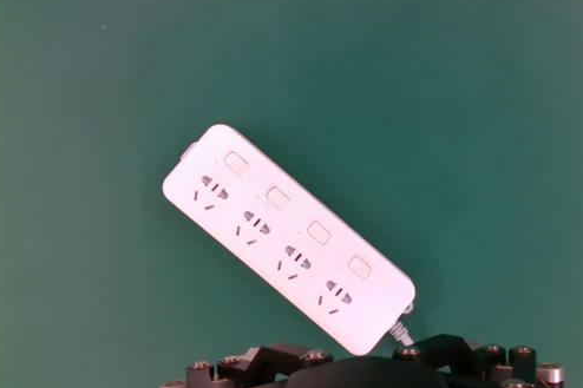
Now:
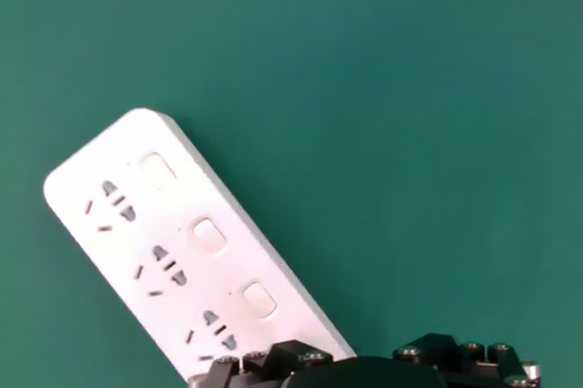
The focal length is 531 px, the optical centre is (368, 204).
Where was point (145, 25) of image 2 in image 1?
[208, 61]
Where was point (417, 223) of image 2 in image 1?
[417, 164]
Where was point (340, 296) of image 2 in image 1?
[374, 222]
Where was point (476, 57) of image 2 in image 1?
[437, 43]
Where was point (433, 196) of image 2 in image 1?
[425, 143]
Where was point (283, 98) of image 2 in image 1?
[311, 95]
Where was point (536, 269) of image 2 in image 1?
[502, 180]
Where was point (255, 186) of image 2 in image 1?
[304, 159]
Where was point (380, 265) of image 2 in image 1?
[397, 197]
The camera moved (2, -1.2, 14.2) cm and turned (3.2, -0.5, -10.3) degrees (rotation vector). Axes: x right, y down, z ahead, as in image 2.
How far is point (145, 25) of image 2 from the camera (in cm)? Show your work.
Match in image 1: (208, 61)
Lens distortion: small
With the camera's turn undone = (208, 61) rotated by (-3.2, 0.5, 10.3) degrees = (240, 67)
Parallax in x = 240 - 145 = 95 px
Pixels from centre = 240 - 368 = -128 px
Depth = (focal length × move right - pixels from centre × move ahead) / parallax = (531 × 2 - (-128) × 14.2) / 95 = (1062 - (-1817.6)) / 95 = 2879.6 / 95 = 30.3 cm
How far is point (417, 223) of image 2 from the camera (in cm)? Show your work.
Match in image 1: (417, 164)
Lens distortion: small
With the camera's turn undone = (417, 164) rotated by (-3.2, 0.5, 10.3) degrees = (425, 203)
Parallax in y = 203 - 223 = -20 px
Pixels from centre = 203 - 204 = -1 px
Depth = (focal length × move down - pixels from centre × move ahead) / parallax = (531 × (-1.2) - (-1) × 14.2) / (-20) = (-637.2 - (-14.2)) / (-20) = -623 / (-20) = 31.1 cm
